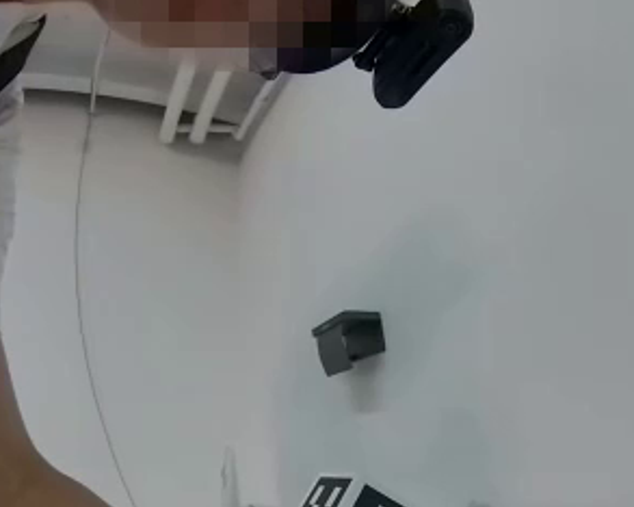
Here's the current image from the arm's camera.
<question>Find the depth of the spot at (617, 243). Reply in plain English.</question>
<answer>Looking through the camera, the spot at (617, 243) is about 0.369 metres away.</answer>
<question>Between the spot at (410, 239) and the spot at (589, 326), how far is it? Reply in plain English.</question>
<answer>Between the spot at (589, 326) and the spot at (410, 239), the distance is 0.491 metres.</answer>
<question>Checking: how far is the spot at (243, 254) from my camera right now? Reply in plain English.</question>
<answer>The estimated depth of the spot at (243, 254) from the camera is 2.082 metres.</answer>
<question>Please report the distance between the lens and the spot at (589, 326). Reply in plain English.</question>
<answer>The distance between the camera and the spot at (589, 326) comes out to 0.375 metres.</answer>
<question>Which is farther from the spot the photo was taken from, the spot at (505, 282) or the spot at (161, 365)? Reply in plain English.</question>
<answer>Of the spot at (505, 282) and the spot at (161, 365), the more distant from the viewpoint is the spot at (161, 365).</answer>
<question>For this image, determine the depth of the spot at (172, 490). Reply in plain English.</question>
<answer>The distance between the camera and the spot at (172, 490) comes out to 1.518 metres.</answer>
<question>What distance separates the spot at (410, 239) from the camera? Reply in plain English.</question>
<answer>The camera sees the spot at (410, 239) at a depth of 0.811 metres.</answer>
